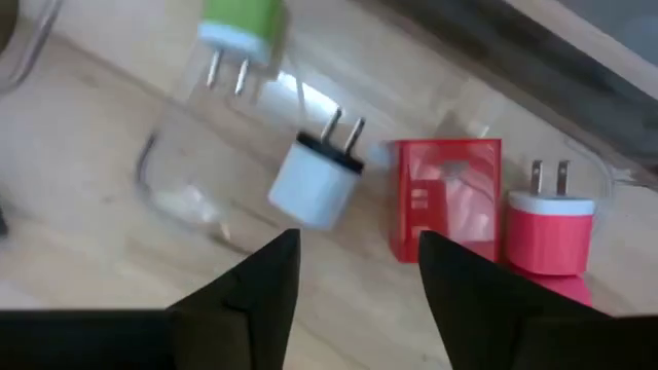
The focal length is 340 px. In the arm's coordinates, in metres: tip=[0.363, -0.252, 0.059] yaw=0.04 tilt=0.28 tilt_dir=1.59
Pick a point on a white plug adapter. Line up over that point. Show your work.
White plug adapter: at (320, 180)
Where the gripper would land: (349, 213)
Error right in the picture: about -0.014 m
Error up in the picture: about 0.020 m
Picture right, in the arm's axes = (cos(yaw), sin(yaw)) = (cos(0.04), sin(0.04)) = (0.999, 0.040)
Picture up, in the arm's axes = (-sin(yaw), cos(yaw)) = (-0.040, 0.999)
Move = error right * picture right + error up * picture up = -0.014 * (0.999, 0.040) + 0.020 * (-0.040, 0.999) = (-0.015, 0.019) m
Goal = tip + move = (0.363, -0.252) + (-0.015, 0.019) = (0.348, -0.233) m
Length of the move = sqrt((-0.015)^2 + 0.019^2) = 0.024 m
Already lined up (within 0.02 m)? 0.024 >= 0.02, so no
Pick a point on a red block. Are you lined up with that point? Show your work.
Red block: at (446, 200)
Where the gripper would land: (349, 213)
Error right in the picture: about 0.039 m
Error up in the picture: about 0.010 m
Picture right, in the arm's axes = (cos(yaw), sin(yaw)) = (cos(0.04), sin(0.04)) = (0.999, 0.040)
Picture up, in the arm's axes = (-sin(yaw), cos(yaw)) = (-0.040, 0.999)
Move = error right * picture right + error up * picture up = 0.039 * (0.999, 0.040) + 0.010 * (-0.040, 0.999) = (0.039, 0.012) m
Goal = tip + move = (0.363, -0.252) + (0.039, 0.012) = (0.402, -0.240) m
Length of the move = sqrt(0.039^2 + 0.012^2) = 0.041 m
Lined up (within 0.02 m)? 0.041 >= 0.02, so no
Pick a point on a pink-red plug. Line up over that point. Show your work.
Pink-red plug: at (560, 222)
Where the gripper would land: (349, 213)
Error right in the picture: about 0.088 m
Error up in the picture: about 0.001 m
Picture right, in the arm's axes = (cos(yaw), sin(yaw)) = (cos(0.04), sin(0.04)) = (0.999, 0.040)
Picture up, in the arm's axes = (-sin(yaw), cos(yaw)) = (-0.040, 0.999)
Move = error right * picture right + error up * picture up = 0.088 * (0.999, 0.040) + 0.001 * (-0.040, 0.999) = (0.088, 0.005) m
Goal = tip + move = (0.363, -0.252) + (0.088, 0.005) = (0.451, -0.247) m
Length of the move = sqrt(0.088^2 + 0.005^2) = 0.088 m
Already lined up (within 0.02 m)? 0.088 >= 0.02, so no
